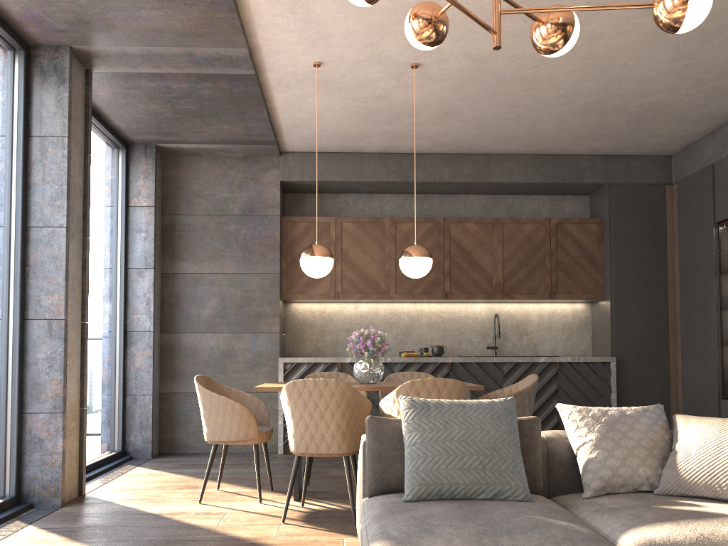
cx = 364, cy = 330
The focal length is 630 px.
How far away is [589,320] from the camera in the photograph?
6.95m

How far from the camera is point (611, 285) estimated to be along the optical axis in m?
6.48

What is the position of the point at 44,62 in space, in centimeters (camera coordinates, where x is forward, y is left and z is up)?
(412, 210, 176)

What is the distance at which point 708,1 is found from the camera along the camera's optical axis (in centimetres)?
212

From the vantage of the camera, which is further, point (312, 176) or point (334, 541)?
point (312, 176)

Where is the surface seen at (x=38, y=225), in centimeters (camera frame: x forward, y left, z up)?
(407, 211, 68)

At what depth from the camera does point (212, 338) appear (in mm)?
6307

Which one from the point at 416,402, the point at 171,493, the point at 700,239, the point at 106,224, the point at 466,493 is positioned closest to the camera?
the point at 466,493

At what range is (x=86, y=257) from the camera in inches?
173

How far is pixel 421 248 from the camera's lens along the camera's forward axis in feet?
14.4

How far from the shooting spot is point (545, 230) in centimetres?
662

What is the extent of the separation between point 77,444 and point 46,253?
51.6 inches

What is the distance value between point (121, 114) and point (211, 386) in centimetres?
256

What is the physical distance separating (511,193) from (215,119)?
3.30m

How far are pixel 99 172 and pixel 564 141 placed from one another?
432cm

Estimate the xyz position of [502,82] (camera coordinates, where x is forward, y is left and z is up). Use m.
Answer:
(4.82, -1.07, 1.90)

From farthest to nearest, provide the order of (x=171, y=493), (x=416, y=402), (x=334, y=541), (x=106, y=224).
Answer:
(x=106, y=224) → (x=171, y=493) → (x=334, y=541) → (x=416, y=402)

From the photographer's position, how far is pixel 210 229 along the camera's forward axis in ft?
20.8

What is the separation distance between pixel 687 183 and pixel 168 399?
18.4 feet

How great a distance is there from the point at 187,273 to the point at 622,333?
176 inches

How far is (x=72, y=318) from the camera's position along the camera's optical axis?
424cm

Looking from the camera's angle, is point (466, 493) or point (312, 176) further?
point (312, 176)

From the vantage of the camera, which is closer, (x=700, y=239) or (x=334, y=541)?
(x=334, y=541)
